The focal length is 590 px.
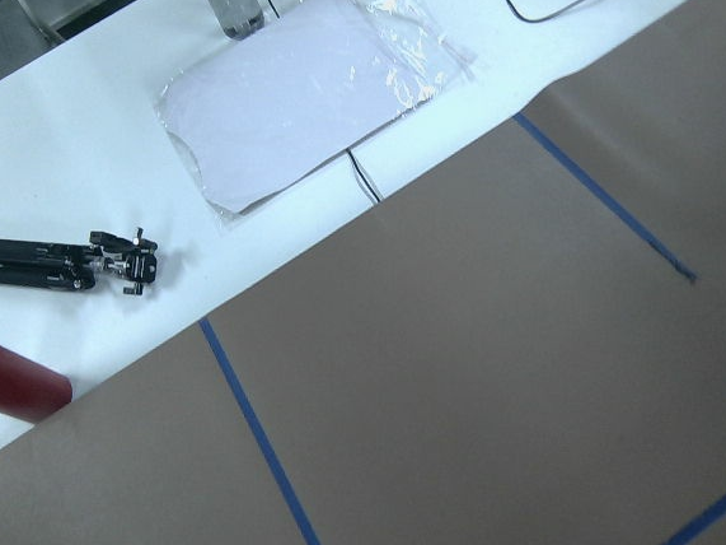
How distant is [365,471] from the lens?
50.4cm

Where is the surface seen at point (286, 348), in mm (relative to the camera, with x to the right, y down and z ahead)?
(-73, 73, 570)

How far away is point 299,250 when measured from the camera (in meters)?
0.636

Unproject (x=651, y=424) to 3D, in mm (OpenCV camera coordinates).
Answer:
(234, 123, 472)

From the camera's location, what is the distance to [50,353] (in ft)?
2.112

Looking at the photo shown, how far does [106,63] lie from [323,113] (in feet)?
1.125

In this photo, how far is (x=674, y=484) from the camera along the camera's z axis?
1.474ft

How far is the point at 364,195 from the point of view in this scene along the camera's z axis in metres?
0.647

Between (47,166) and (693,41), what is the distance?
78.1 centimetres

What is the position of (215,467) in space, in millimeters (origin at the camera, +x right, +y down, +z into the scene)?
(-133, 176, 532)

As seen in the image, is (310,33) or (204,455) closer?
(204,455)

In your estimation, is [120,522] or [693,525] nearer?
[693,525]

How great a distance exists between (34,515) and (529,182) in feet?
1.871

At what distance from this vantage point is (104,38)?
33.73 inches

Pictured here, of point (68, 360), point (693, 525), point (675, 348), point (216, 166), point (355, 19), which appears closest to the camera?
point (693, 525)

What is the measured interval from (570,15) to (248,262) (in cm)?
48.6

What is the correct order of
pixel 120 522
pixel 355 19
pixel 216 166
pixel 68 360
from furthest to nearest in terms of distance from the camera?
pixel 355 19 → pixel 216 166 → pixel 68 360 → pixel 120 522

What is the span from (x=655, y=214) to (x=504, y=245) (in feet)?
0.469

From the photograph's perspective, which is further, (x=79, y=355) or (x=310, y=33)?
(x=310, y=33)

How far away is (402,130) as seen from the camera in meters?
0.693

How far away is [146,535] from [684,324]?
0.503 m

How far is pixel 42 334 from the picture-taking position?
2.164 ft

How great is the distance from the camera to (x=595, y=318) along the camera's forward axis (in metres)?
0.520
